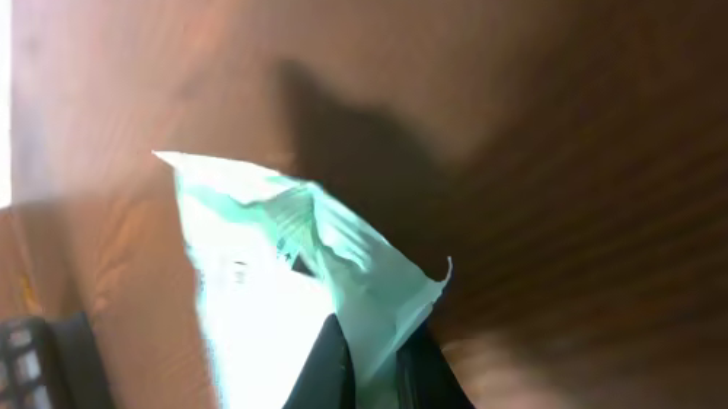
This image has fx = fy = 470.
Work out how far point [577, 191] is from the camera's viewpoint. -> 0.090 m
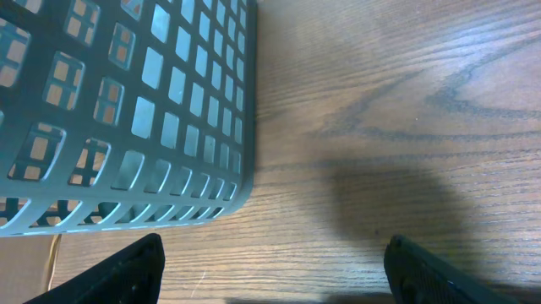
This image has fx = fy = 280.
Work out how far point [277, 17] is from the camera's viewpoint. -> 0.369 m
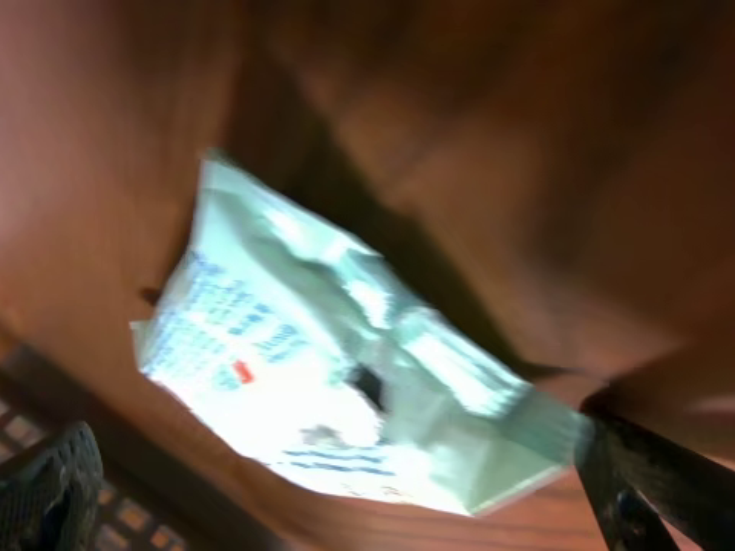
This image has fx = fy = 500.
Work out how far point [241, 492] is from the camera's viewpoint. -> 0.337 m
